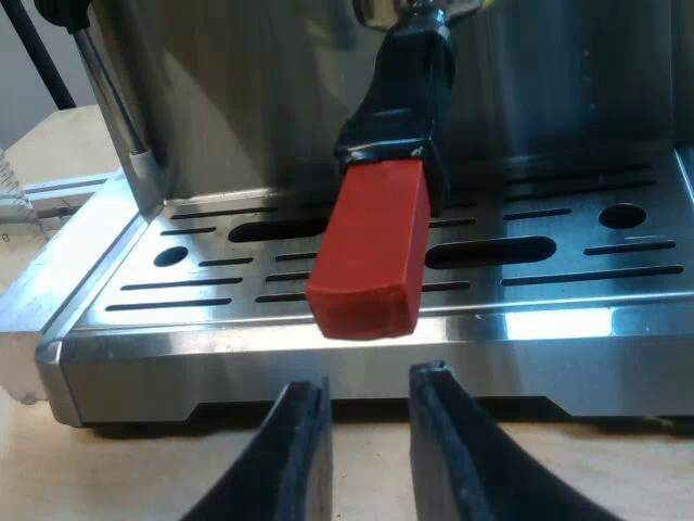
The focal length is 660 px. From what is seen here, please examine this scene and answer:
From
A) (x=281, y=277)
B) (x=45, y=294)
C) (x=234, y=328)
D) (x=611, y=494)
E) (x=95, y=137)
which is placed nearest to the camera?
(x=611, y=494)

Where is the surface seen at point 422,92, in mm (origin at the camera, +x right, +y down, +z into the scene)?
(18, -48, 179)

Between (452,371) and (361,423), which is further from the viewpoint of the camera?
(361,423)

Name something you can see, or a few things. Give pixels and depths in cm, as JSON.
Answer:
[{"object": "steam wand", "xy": [110, 99], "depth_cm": 35.8}, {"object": "drip tray", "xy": [216, 284], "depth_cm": 31.6}]

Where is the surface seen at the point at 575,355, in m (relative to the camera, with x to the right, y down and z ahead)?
(0.080, 0.031, 0.245)

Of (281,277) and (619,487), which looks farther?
(281,277)

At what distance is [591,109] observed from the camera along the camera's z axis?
1.049 ft

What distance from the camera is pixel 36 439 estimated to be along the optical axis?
1.133 ft

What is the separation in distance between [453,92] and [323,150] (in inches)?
3.01

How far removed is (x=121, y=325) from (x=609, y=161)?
0.243 metres

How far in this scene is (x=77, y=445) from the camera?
0.334 m

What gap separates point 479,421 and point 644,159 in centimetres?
26.3

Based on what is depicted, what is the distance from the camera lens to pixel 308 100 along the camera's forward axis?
0.344 meters

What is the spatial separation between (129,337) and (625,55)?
0.847 ft

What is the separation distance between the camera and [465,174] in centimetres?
34.3

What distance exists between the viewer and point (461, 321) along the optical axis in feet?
0.843

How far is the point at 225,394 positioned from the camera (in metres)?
0.293

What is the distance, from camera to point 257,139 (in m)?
0.363
